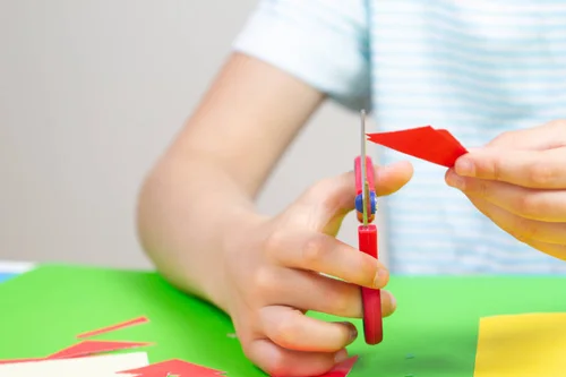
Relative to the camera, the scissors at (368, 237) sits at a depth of 14.0 inches.
